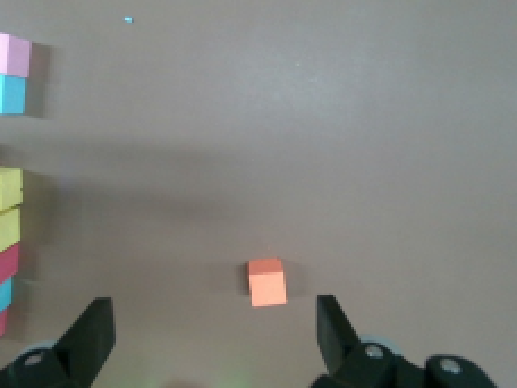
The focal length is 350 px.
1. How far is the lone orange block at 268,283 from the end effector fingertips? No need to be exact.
45cm.
